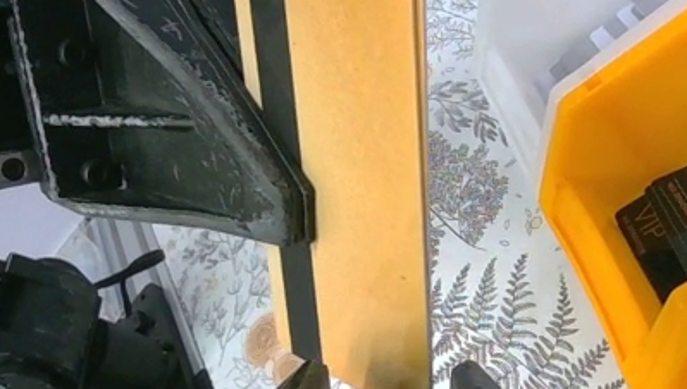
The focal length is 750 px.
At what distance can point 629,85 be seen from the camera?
32.2 cm

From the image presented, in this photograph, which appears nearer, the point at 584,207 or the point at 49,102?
the point at 49,102

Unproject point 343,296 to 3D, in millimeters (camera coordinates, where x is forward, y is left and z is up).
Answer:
(154, 0, -21)

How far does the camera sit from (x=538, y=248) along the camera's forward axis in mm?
401

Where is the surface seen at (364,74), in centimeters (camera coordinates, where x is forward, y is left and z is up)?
(13.4, -0.4, 2.1)

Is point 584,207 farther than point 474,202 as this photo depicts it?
No

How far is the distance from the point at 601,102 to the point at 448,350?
0.161 meters

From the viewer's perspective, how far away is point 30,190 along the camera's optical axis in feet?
2.635

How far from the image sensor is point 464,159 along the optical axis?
0.476 meters

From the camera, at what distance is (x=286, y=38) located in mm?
150

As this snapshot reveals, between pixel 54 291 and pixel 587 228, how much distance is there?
0.351 m

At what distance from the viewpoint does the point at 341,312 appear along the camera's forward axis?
156mm

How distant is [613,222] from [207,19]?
252 millimetres

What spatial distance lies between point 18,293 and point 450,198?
28.4 centimetres

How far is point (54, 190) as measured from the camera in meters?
0.199

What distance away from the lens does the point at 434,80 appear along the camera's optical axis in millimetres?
536

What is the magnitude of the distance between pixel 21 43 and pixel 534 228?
0.957 feet

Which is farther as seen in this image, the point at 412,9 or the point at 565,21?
the point at 565,21

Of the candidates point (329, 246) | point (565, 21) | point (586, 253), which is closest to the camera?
point (329, 246)

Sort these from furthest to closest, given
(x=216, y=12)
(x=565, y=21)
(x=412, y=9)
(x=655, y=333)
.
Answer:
(x=565, y=21) → (x=655, y=333) → (x=216, y=12) → (x=412, y=9)

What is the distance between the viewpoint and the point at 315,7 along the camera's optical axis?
141 mm

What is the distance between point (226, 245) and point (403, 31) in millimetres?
507

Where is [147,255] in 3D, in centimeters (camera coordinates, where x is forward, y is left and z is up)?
(63.8, 16.4, -5.3)
